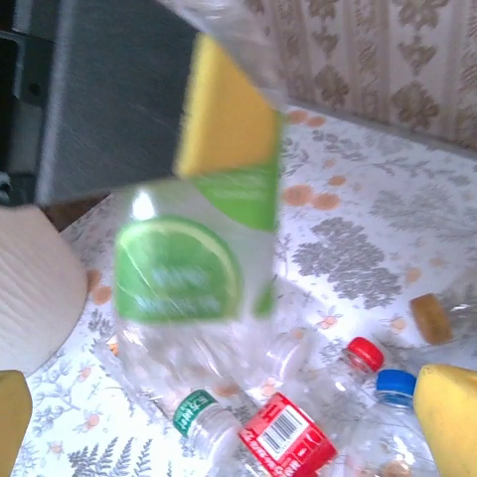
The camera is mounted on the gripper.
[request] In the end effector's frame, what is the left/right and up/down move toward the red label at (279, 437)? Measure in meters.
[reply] Go 0.043 m to the right and 0.169 m down.
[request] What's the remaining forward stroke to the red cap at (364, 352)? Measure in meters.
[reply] Estimated 0.172 m.
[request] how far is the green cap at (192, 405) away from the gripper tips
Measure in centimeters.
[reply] I'd put it at 25.2 cm.
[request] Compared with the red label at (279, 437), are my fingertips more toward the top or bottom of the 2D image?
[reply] The fingertips are nearer the top of the 2D image than the red label at (279, 437).
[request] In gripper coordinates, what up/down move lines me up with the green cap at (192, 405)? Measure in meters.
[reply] Shift 0.191 m down.
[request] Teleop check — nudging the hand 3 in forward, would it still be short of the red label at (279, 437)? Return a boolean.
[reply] true
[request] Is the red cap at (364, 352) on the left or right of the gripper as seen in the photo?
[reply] From what I can see, right.
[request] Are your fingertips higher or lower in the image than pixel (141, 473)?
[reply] In the image, the fingertips appear higher than pixel (141, 473).
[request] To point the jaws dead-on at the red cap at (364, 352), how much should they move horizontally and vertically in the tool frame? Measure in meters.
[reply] The sideways and vertical offset from the gripper's axis to the red cap at (364, 352) is 0.118 m to the right and 0.143 m down.
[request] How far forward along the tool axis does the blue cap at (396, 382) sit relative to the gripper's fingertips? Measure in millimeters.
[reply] Roughly 144 mm.
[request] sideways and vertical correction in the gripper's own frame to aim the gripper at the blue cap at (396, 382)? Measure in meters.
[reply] The sideways and vertical offset from the gripper's axis to the blue cap at (396, 382) is 0.133 m to the right and 0.147 m down.
